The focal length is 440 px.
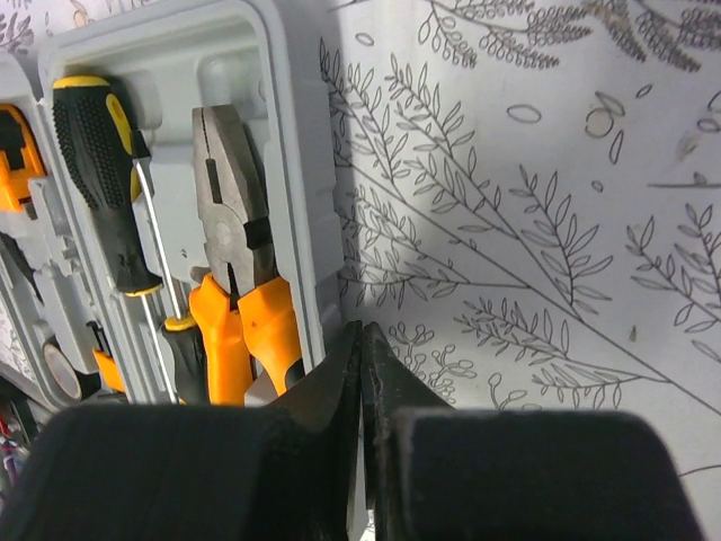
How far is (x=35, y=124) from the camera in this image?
19.9 cm

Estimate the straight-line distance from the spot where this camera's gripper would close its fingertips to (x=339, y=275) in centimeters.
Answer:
2.0

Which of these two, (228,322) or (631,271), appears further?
(228,322)

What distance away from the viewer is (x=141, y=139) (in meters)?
0.173

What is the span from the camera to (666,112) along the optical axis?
9.0 cm

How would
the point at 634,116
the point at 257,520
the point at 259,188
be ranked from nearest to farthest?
the point at 257,520 → the point at 634,116 → the point at 259,188

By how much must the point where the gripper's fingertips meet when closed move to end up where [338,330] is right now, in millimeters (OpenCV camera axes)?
(-8, 0, 1)

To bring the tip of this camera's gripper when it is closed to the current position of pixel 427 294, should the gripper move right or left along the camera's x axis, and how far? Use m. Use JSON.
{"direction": "right", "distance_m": 0.020}

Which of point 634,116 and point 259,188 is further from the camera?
point 259,188

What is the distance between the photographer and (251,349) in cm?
15.1

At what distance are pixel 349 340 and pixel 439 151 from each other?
5.7cm

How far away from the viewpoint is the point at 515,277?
120mm

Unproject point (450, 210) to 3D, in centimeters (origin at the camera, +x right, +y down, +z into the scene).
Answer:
(2.4, -1.8, 12.3)

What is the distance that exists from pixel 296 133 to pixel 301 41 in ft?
0.080

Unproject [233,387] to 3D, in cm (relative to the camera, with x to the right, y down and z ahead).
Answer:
(-5.2, 4.5, 17.6)

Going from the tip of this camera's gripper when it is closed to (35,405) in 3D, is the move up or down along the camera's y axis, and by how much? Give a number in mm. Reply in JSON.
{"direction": "down", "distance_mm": 99}

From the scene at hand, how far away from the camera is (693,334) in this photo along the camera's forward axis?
0.335 feet

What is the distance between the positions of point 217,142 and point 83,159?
0.224 feet

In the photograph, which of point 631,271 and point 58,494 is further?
point 631,271

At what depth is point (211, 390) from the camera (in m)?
0.176

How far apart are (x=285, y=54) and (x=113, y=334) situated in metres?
0.165

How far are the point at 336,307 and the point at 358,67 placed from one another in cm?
7.4

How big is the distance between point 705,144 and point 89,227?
21.0 cm

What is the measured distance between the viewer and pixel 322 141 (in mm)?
128

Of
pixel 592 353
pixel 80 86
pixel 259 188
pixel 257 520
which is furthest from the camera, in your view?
pixel 80 86

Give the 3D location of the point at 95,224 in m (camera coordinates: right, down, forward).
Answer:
(-0.111, -0.021, 0.181)

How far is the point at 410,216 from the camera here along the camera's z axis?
0.426ft
